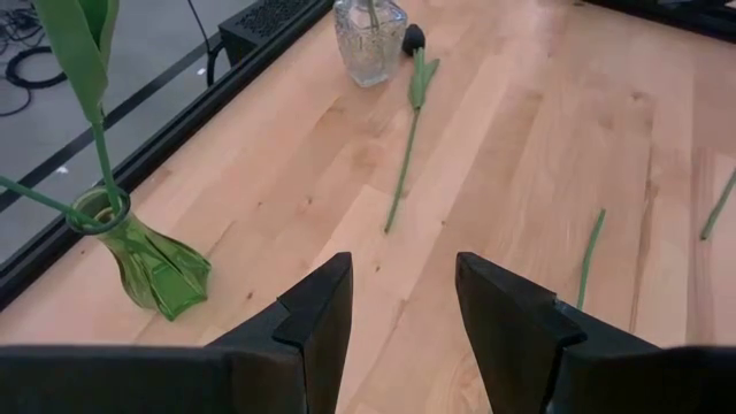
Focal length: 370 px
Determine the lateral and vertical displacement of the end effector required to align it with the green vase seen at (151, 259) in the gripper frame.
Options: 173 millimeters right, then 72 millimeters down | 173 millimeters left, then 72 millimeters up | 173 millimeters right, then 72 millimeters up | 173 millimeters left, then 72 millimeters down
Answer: 173 millimeters left, then 72 millimeters down
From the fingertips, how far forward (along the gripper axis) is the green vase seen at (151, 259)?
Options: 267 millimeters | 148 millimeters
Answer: 148 millimeters
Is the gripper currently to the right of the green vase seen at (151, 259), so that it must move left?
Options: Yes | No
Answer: Yes
